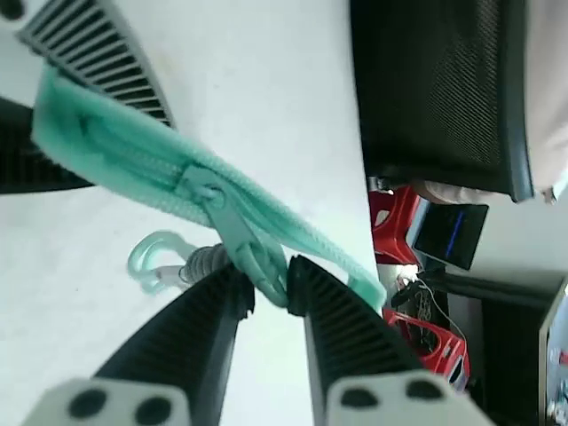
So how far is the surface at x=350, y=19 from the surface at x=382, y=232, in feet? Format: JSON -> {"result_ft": 3.1}
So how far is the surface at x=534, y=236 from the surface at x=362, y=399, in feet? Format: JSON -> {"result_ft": 7.5}
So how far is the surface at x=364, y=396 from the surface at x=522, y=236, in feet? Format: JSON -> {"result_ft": 7.5}
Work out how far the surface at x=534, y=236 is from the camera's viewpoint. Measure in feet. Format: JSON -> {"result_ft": 6.6}
